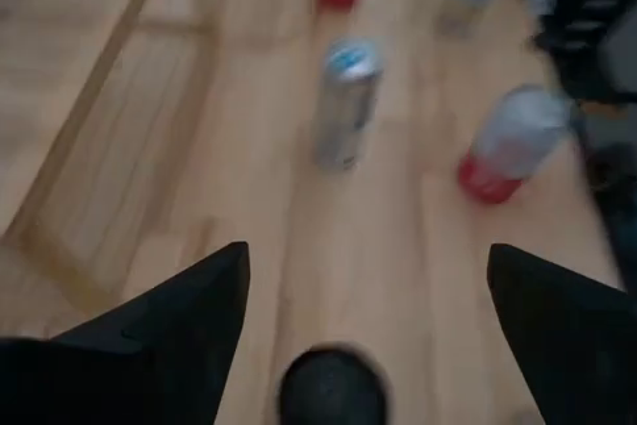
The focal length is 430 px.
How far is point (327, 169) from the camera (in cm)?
46.2
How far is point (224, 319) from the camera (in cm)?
8.9
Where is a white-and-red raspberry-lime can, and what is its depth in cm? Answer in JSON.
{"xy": [524, 129], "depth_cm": 36.5}
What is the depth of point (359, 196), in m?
0.449
